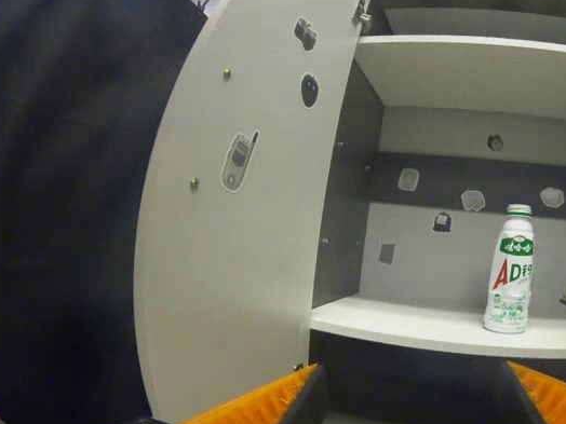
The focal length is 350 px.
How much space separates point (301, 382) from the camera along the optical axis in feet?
0.448

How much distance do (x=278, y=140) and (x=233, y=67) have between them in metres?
0.101

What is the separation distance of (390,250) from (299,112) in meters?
0.411

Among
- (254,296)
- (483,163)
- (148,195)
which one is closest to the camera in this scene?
(148,195)

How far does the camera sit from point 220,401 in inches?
10.75

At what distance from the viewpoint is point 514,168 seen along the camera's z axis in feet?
1.780

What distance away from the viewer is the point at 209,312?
271mm

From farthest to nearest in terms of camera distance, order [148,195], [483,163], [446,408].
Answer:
[483,163], [446,408], [148,195]

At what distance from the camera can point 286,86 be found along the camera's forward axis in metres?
0.333

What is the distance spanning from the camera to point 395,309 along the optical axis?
0.533 metres

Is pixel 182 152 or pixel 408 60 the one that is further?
pixel 408 60

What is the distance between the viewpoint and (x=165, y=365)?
0.225m

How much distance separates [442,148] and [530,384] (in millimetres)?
618

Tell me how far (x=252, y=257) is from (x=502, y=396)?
247 mm

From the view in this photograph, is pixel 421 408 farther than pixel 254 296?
Yes

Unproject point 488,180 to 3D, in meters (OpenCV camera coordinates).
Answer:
(0.386, -0.070, 0.568)

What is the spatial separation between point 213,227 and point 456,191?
0.508m

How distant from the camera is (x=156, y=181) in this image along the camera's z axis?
221mm

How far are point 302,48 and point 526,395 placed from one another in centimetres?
38.6

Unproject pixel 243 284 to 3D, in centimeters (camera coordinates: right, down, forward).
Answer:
(-3.9, 7.3, 31.0)

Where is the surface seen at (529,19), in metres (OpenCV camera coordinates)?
(0.394, -0.404, 0.407)

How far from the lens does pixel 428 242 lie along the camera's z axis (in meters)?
0.618

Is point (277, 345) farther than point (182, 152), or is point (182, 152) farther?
point (277, 345)
